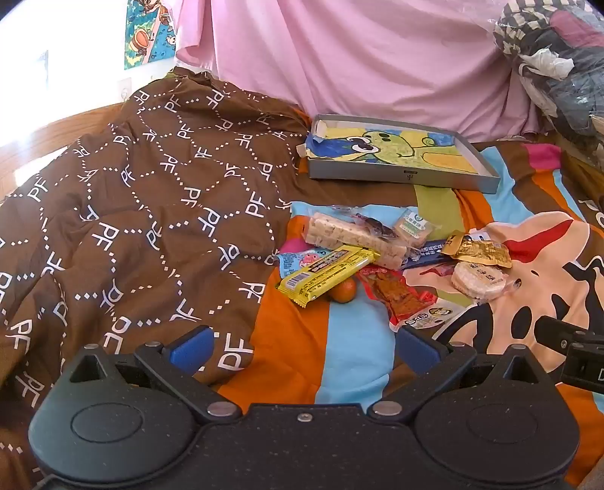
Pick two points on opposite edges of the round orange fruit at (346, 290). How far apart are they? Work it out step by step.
True size ~ 3.0 cm
Edge pixels: (332, 300), (356, 284)
Size in the image = sqrt((356 - 332)**2 + (300 - 284)**2) = 29 px
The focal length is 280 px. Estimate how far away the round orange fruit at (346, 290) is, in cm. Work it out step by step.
Depth = focal length * true size / size in the image = 280 * 3.0 / 29 = 29.0 cm
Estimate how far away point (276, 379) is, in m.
0.207
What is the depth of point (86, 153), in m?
0.301
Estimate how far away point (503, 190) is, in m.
0.409
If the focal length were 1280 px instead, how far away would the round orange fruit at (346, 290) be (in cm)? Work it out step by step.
Depth = focal length * true size / size in the image = 1280 * 3.0 / 29 = 132.4 cm
